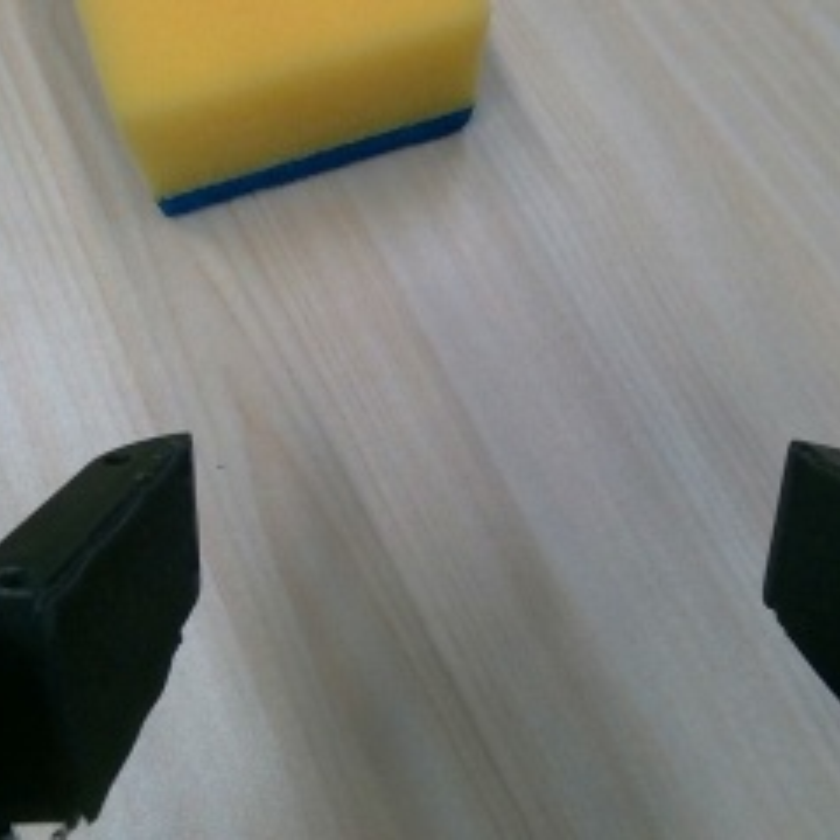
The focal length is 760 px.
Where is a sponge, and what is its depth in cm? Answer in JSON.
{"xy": [264, 89], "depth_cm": 13.0}
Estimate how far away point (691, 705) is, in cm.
14.2
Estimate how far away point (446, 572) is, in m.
0.145
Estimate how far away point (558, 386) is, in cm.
15.5
